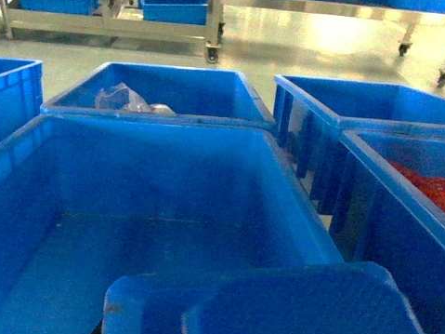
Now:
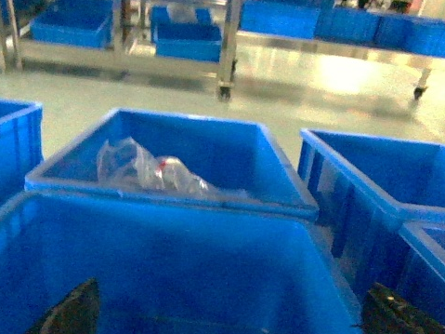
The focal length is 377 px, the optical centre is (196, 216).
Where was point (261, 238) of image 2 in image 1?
[229, 146]
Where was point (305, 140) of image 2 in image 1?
[278, 84]
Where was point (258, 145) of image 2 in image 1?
[235, 88]
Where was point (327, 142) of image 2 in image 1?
[296, 84]
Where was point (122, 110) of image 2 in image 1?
[114, 63]
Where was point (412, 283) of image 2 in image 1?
[347, 176]
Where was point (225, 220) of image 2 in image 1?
[200, 133]
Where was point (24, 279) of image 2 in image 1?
[45, 182]
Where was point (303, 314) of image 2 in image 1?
[260, 196]
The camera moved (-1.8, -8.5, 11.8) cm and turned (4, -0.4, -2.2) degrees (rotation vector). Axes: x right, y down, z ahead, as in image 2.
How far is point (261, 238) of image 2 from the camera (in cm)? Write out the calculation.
Same point in image 1: (229, 146)
Lens distortion: small
Without the rotation = (229, 146) rotated by (-4, 0.4, 2.2) degrees = (233, 174)
Shift in y = 174 − 238 = -64 px
Pixels from centre = 174 − 216 = -42 px
Depth = (focal length × move down − pixels from centre × move ahead) / shift = (377 × (-8.5) − (-42) × 11.8) / (-64) = (-3204.5 − (-495.6)) / (-64) = -2708.9 / (-64) = 42.3 cm
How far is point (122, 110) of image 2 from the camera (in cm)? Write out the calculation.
Same point in image 1: (114, 63)
Lens distortion: small
Without the rotation = (114, 63) rotated by (-4, 0.4, 2.2) degrees = (124, 90)
Shift in y = 90 − 110 = -20 px
Pixels from centre = 90 − 216 = -126 px
Depth = (focal length × move down − pixels from centre × move ahead) / shift = (377 × (-8.5) − (-126) × 11.8) / (-20) = (-3204.5 − (-1486.8)) / (-20) = -1717.7 / (-20) = 85.9 cm
